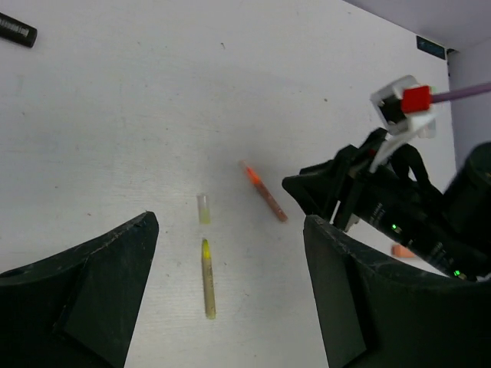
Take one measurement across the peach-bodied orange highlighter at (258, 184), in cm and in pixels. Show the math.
Real size ≈ 11.3 cm
Edges: (242, 160), (284, 220)
Size in the image = √((284 - 242)² + (220 - 160)²) = 73 px
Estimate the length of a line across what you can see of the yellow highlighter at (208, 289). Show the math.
Real size ≈ 10.7 cm
Edges: (204, 238), (211, 318)
Size in the image = √((211 - 204)² + (318 - 238)²) = 80 px
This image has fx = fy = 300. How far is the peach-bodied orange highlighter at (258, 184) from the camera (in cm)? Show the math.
Distance from the camera = focal length × real size / size in the image = 300 × 11.3 / 73 = 46.4 cm
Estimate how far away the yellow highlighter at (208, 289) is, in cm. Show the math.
Distance from the camera = focal length × real size / size in the image = 300 × 10.7 / 80 = 40.1 cm
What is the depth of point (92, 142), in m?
0.37
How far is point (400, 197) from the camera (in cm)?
27.0
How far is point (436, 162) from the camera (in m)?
0.67
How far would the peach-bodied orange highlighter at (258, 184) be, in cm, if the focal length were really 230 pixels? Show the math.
Distance from the camera = focal length × real size / size in the image = 230 × 11.3 / 73 = 35.6 cm
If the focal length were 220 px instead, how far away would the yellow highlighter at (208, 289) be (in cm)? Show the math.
Distance from the camera = focal length × real size / size in the image = 220 × 10.7 / 80 = 29.4 cm
